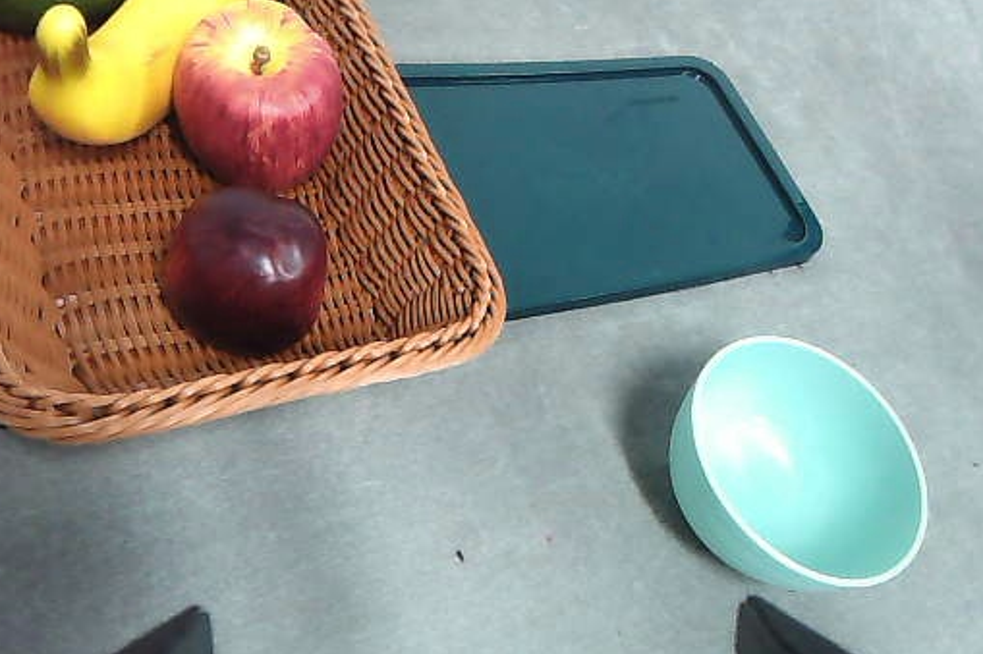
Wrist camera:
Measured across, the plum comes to 6.0 cm.
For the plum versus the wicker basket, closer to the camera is the plum.
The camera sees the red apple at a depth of 35.0 cm.
